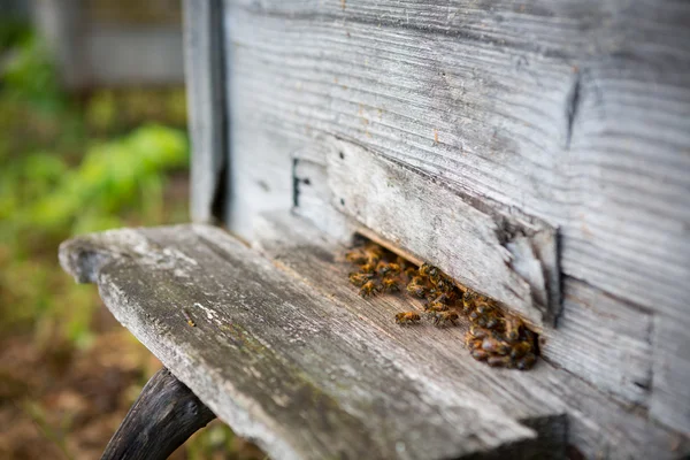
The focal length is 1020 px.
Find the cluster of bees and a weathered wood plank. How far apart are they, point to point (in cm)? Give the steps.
Cluster of bees: at (446, 306), depth ~ 51.0 cm
Weathered wood plank: at (451, 231), depth ~ 50.5 cm
Gap in the image plane ~ 3.7 cm
Depth gap = 51.0 - 50.5 = 0.5 cm
Straight-line distance = sqrt(gap in the image plane**2 + depth gap**2) = sqrt(3.7**2 + 0.5**2) = 3.7 cm
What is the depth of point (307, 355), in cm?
45.7
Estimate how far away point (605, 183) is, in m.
0.430
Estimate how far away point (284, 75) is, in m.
0.656
